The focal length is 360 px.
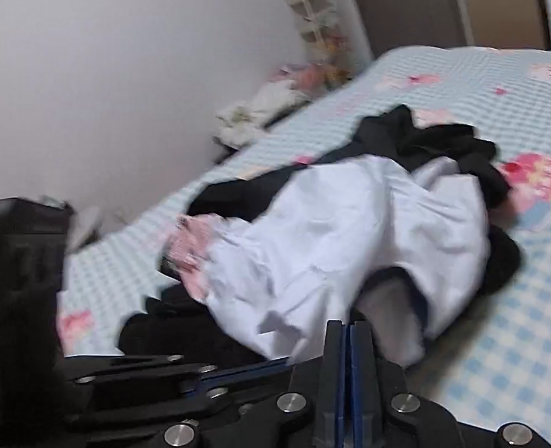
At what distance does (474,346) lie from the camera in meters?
0.28

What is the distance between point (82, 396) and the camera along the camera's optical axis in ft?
0.39

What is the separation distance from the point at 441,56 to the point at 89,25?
1.71 meters

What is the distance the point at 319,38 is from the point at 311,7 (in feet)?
0.78

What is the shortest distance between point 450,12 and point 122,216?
7.955 feet

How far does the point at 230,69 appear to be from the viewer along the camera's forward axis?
81.70 inches

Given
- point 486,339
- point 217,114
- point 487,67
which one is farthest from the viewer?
point 217,114

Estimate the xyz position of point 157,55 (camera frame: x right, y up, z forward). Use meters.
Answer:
(-0.695, 0.932, 1.799)

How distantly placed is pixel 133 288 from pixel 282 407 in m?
0.58

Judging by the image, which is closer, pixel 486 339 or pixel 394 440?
pixel 394 440

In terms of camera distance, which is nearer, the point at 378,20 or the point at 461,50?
the point at 461,50

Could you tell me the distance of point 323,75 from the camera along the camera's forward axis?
2242 millimetres

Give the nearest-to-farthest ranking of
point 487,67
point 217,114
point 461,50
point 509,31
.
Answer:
point 487,67
point 461,50
point 509,31
point 217,114

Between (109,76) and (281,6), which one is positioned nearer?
(109,76)

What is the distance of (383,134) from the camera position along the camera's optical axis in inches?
22.09

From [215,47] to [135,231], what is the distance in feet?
5.26

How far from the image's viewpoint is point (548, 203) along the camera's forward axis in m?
0.39

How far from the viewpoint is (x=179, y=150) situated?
2.02 meters

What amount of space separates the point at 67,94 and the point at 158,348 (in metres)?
1.71

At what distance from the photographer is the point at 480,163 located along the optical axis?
372 mm

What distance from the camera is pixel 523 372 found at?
0.24 m

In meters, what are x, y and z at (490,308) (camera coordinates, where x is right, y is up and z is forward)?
(0.211, -0.084, 0.305)

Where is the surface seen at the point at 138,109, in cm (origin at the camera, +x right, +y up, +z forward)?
(-77.4, 62.2, 182.1)
